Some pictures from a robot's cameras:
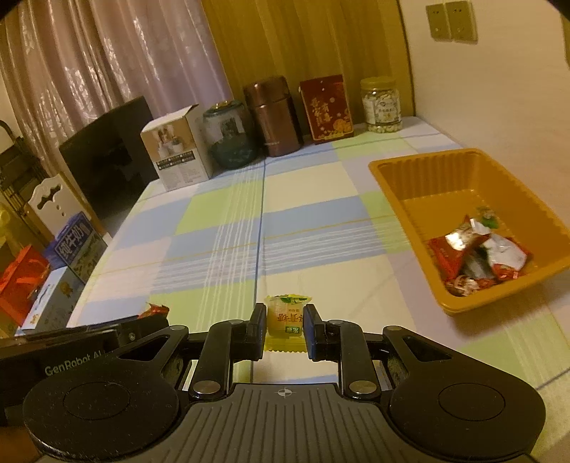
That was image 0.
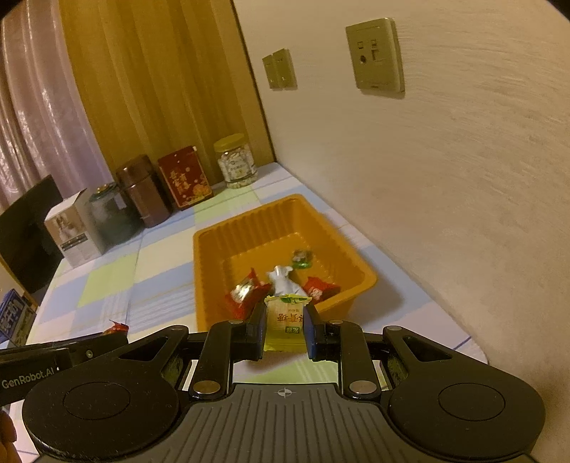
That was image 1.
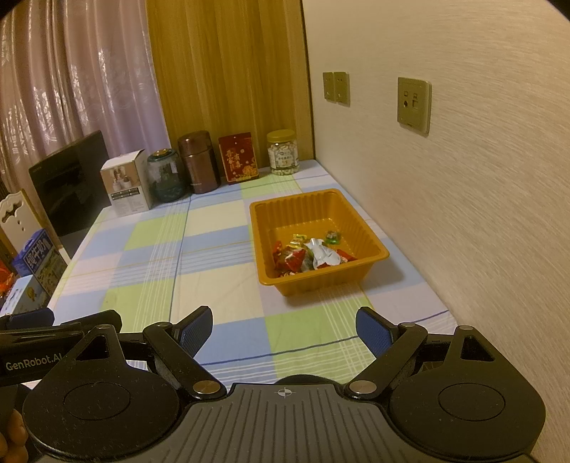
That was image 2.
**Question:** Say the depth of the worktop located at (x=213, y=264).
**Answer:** 55.0 cm

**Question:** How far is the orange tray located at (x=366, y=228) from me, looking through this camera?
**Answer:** 47.6 cm

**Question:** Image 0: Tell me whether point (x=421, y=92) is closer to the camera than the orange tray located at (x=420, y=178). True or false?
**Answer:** false

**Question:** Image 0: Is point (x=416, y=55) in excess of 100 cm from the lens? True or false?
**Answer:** false

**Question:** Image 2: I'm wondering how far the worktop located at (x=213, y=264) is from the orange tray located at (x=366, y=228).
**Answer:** 31.7 cm

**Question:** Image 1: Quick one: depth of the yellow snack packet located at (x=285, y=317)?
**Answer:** 13.1 cm

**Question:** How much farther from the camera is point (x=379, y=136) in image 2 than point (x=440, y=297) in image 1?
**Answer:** 19.2 cm

